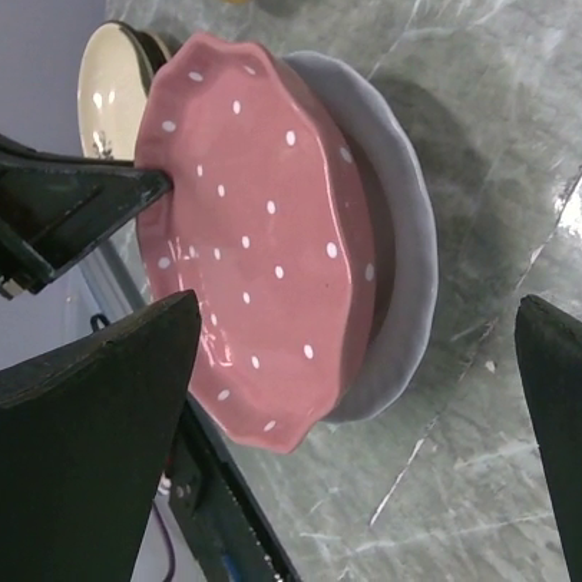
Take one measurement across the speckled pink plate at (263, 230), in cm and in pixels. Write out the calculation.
Physical size: about 17.9 cm
Edges: (207, 35), (303, 436)
Size in pixels = sqrt((303 - 207)^2 + (436 - 35)^2) = 412 px
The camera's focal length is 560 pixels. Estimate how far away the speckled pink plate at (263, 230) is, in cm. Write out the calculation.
Distance from the camera = focal length * physical size / size in pixels = 560 * 17.9 / 412 = 24.3 cm
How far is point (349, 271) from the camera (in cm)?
19.8
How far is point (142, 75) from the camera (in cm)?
42.4
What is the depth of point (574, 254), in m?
0.212
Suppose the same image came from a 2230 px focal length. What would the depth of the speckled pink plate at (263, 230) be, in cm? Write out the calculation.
Distance from the camera = focal length * physical size / size in pixels = 2230 * 17.9 / 412 = 96.9 cm
